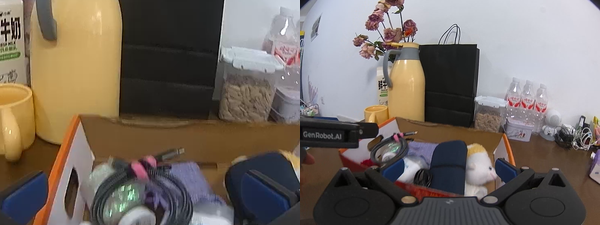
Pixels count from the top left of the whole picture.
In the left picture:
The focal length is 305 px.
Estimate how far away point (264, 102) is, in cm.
53.2
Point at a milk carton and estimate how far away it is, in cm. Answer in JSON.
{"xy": [1, 38], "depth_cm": 46.6}
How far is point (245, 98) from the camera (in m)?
0.535
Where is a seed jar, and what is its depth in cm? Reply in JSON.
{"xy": [245, 91], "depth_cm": 53.1}
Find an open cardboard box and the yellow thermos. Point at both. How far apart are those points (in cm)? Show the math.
Open cardboard box: pixel (188, 136), depth ≈ 39.0 cm
Yellow thermos: pixel (75, 50), depth ≈ 39.2 cm
Difference in the image plane ≈ 18.7 cm
Depth difference = 39.2 − 39.0 = 0.2 cm
Straight-line distance = √(difference in the image plane² + depth difference²) = √(18.7² + 0.2²) = 18.7 cm
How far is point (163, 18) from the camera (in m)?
0.519
